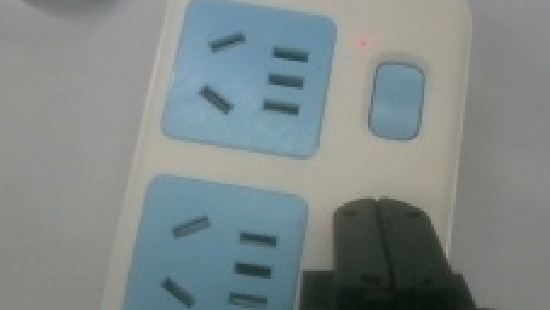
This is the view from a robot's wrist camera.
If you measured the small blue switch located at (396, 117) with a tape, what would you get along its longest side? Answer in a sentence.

Tip to tip, the small blue switch located at (396, 117) measures about 0.7 inches.

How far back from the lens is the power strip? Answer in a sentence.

From where the picture was taken, the power strip is about 4.6 inches away.

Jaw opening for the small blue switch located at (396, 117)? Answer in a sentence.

Side to side, the width of the small blue switch located at (396, 117) is about 0.5 inches.

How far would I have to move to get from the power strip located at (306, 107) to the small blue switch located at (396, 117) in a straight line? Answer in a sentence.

Measured in 3D, the distance from the power strip located at (306, 107) to the small blue switch located at (396, 117) is 0.8 inches.

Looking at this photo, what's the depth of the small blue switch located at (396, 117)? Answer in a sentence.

The small blue switch located at (396, 117) is at a depth of 4.6 inches.

